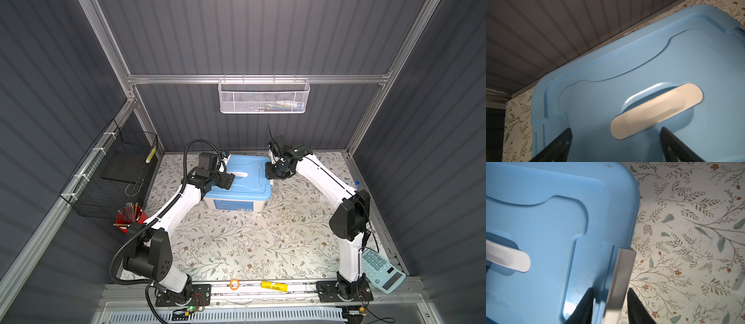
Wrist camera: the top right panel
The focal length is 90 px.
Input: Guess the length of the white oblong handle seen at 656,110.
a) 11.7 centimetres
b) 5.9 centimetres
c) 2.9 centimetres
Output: a) 11.7 centimetres
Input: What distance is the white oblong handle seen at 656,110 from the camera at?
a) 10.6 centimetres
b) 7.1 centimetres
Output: a) 10.6 centimetres
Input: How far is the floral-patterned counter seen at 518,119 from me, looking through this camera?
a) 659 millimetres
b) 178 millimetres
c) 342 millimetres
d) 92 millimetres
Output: c) 342 millimetres
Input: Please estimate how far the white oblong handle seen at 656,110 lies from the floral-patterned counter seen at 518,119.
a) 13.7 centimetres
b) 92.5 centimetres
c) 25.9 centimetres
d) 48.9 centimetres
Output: d) 48.9 centimetres
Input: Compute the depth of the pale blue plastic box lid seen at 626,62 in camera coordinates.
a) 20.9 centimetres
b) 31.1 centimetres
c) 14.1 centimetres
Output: c) 14.1 centimetres
